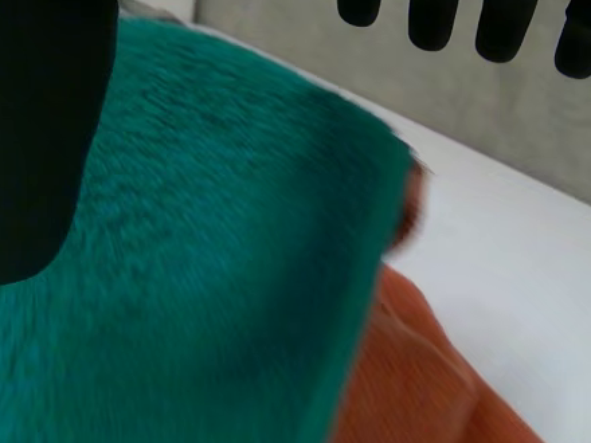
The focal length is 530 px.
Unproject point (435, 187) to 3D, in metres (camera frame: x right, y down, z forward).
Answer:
(0.149, -0.036, 0.553)

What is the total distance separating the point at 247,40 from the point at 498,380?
78.6 centimetres

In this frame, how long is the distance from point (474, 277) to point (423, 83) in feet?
1.338

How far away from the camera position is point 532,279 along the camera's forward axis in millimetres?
420

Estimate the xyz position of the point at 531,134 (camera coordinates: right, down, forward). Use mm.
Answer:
(298, -110, 651)

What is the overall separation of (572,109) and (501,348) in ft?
1.316

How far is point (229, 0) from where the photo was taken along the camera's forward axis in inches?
37.46

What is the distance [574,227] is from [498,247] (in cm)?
14.6

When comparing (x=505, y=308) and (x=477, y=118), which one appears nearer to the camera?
(x=505, y=308)

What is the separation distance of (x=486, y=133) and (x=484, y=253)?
0.982 ft

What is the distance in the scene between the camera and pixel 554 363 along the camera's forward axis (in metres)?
0.332

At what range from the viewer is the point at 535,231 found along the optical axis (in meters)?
0.507

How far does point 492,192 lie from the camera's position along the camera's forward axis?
576 millimetres

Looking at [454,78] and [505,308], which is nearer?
[505,308]

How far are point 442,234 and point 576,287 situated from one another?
0.120 m

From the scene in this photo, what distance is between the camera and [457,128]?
718 mm

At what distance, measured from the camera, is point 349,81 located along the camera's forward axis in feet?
2.684

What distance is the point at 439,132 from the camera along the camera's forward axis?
2.413 ft

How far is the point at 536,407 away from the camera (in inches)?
11.58

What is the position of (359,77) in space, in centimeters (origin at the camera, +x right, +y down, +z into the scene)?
(9.8, -21.9, 80.4)

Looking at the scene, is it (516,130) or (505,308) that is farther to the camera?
(516,130)
